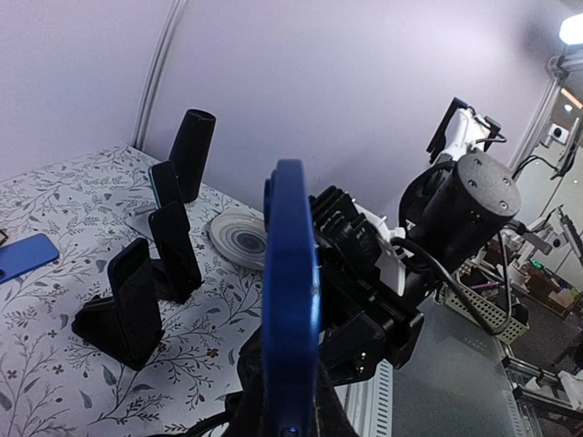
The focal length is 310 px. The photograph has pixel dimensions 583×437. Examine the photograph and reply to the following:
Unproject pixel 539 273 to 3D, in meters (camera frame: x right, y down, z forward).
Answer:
(3.478, 0.823, 3.280)

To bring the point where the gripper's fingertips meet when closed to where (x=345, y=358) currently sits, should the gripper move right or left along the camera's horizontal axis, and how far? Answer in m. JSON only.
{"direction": "right", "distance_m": 0.035}

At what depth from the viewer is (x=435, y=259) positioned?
0.716 ft

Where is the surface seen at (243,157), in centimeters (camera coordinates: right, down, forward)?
(-12.6, -16.0, 85.5)

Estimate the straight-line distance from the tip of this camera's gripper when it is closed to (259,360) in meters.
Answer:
0.110

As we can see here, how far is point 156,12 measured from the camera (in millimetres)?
683

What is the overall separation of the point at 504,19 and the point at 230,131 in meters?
0.800

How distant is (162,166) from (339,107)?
451 mm

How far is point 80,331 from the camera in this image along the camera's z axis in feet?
1.065

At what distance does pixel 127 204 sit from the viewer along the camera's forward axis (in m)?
0.622

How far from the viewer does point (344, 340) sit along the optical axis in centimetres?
17.6

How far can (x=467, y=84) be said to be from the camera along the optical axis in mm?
630

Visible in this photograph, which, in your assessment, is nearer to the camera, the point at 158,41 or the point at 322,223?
the point at 322,223

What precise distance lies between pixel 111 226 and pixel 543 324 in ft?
15.069

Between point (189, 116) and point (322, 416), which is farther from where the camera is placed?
point (189, 116)

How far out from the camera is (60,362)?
0.278 m

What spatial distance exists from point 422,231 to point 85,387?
39.5 cm

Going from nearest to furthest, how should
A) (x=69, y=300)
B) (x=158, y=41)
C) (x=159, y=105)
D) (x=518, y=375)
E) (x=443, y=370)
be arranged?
(x=69, y=300), (x=443, y=370), (x=518, y=375), (x=158, y=41), (x=159, y=105)

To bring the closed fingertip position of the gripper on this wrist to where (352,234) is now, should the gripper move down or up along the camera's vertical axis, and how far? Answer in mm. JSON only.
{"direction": "up", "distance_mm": 42}

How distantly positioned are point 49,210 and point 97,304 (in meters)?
0.304

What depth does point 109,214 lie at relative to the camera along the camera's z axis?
22.17 inches

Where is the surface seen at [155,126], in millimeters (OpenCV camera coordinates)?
(-421, -278, 895)

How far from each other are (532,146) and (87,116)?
1.151m

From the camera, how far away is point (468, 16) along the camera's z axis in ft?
1.853

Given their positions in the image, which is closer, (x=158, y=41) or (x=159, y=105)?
(x=158, y=41)

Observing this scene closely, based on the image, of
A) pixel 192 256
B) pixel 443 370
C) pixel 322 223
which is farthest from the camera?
pixel 443 370

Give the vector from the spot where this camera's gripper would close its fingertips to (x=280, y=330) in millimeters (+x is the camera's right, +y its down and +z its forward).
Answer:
(-2, -32, -43)
